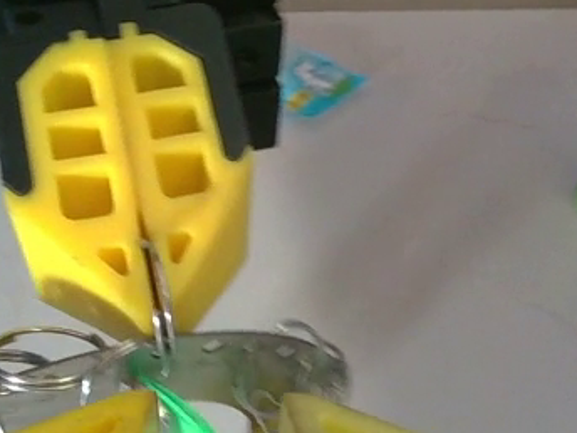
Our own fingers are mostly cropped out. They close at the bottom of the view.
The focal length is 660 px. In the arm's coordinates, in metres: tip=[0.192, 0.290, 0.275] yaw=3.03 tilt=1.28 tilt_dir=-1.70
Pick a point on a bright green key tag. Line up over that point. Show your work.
Bright green key tag: pixel (192, 432)
Going straight down, the gripper lands: below the image
Offset right in the image ≈ -0.004 m
Offset up in the image ≈ 0.011 m
Image right, in the arm's axes = (cos(yaw), sin(yaw)) = (cos(3.03), sin(3.03)) = (-0.994, 0.111)
Image up, in the arm's axes = (-sin(yaw), cos(yaw)) = (-0.111, -0.994)
Move = offset right × image right + offset up × image up = -0.004 × (-0.994, 0.111) + 0.011 × (-0.111, -0.994) = (0.003, -0.011) m
Target = tip + move = (0.192, 0.290) + (0.003, -0.011) = (0.195, 0.279) m
Distance to move = √(0.003² + (-0.011)²) = 0.011 m
Lined up already (within 0.02 m)? 0.011 < 0.02, so yes
